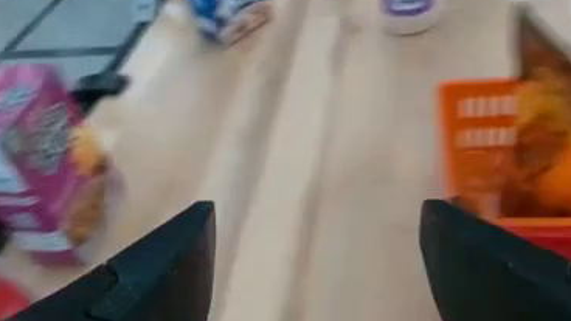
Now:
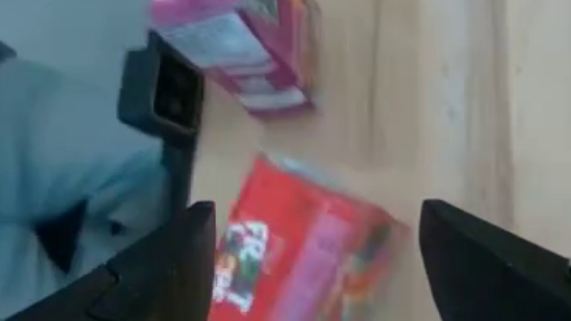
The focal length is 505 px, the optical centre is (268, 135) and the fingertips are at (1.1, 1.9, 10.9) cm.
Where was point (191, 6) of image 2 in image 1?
out of view
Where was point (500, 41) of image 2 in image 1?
[238, 233]
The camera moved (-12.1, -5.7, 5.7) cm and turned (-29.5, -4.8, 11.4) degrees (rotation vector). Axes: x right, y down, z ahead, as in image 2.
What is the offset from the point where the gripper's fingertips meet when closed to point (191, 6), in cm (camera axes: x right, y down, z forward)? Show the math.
In image 1: out of view, so can't triangulate
Depth by eye: about 19.7 cm
Right of the camera = (x - centre x) * depth / focal length = (191 - 268) * 19.7 / 505 = -3.0 cm
Down from the camera = (y - centre y) * depth / focal length = (6 - 135) * 19.7 / 505 = -5.0 cm
Offset = (right, down, depth) - fingertips = (-3.0, -5.0, 19.7) - (1.1, 1.9, 10.9) = (-4.1, -6.9, 8.8) cm
Between the fingers? no
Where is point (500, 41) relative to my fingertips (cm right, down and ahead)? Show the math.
In image 1: (238, 233)
Lens distortion: small
Corrected for the turn = (238, 233) rotated by (29.5, 4.8, -11.4) degrees = (274, -33)
Parallax in x = 274 - 500 = -226 px
Pixels from centre = 274 - 268 = 6 px
Depth = (focal length * move right - pixels from centre * move ahead) / parallax = (505 * (-12.1) - 6 * 5.7) / (-226) = (-6110.5 - 34.2) / (-226) = -6144.7 / (-226) = 27.2 cm
Right of the camera = (x - centre x) * depth / focal length = (500 - 268) * 27.2 / 505 = 12.5 cm
Down from the camera = (y - centre y) * depth / focal length = (41 - 135) * 27.2 / 505 = -5.1 cm
Offset = (right, down, depth) - fingertips = (12.5, -5.1, 27.2) - (1.1, 1.9, 10.9) = (11.4, -7.0, 16.3) cm
Between the fingers? no
